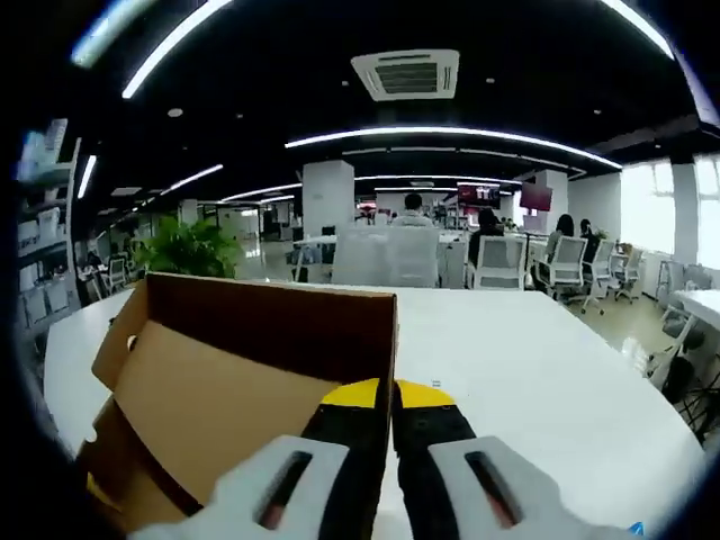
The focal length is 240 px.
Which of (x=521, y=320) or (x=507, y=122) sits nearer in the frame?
(x=521, y=320)

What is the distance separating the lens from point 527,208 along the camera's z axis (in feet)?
9.006

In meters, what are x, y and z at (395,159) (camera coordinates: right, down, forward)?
(0.376, -2.578, 4.862)

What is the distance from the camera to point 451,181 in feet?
16.264

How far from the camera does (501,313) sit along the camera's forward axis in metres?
0.657

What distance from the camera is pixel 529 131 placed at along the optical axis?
2729mm

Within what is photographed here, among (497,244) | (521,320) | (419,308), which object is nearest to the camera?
(521,320)

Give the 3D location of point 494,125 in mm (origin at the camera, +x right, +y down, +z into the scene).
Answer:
(1797, -2313, 2826)

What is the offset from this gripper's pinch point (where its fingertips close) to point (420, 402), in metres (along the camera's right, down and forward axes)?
(0.006, -0.001, -0.039)

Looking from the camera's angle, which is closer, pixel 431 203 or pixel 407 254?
pixel 407 254

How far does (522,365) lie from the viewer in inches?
15.35

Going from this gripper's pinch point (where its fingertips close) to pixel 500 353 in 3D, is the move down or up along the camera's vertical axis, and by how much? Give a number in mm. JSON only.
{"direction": "down", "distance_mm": 117}

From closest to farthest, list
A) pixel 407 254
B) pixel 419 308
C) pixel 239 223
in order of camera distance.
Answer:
1. pixel 419 308
2. pixel 407 254
3. pixel 239 223

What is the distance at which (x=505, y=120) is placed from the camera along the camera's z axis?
2.617m

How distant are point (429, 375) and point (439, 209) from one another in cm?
469.3

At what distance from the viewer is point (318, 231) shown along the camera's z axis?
511.4cm

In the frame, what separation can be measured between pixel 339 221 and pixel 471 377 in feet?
16.505

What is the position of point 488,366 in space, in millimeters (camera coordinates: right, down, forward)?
(217, 181, 407)

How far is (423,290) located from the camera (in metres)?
0.916

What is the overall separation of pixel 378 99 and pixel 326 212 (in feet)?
10.169

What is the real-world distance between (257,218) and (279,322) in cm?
554.2

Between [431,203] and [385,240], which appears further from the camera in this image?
[431,203]

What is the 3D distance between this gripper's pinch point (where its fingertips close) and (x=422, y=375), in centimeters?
31.0

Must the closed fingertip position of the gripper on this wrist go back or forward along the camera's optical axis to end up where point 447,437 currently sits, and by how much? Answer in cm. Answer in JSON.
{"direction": "back", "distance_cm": 6.4}

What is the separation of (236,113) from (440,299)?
11.030 ft

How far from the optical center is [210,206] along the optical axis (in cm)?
448.7

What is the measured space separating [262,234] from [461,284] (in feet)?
14.431
